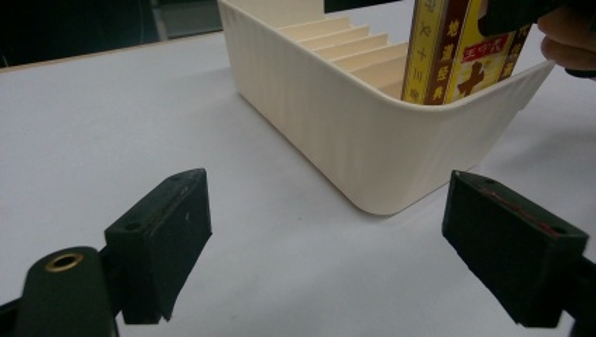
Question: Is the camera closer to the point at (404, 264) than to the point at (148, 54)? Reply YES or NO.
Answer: YES

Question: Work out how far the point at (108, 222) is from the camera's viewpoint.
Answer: roughly 19.5 centimeters

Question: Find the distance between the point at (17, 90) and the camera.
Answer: roughly 30.6 centimeters

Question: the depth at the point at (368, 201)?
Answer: roughly 19.4 centimeters

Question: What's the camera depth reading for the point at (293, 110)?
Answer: roughly 22.5 centimeters

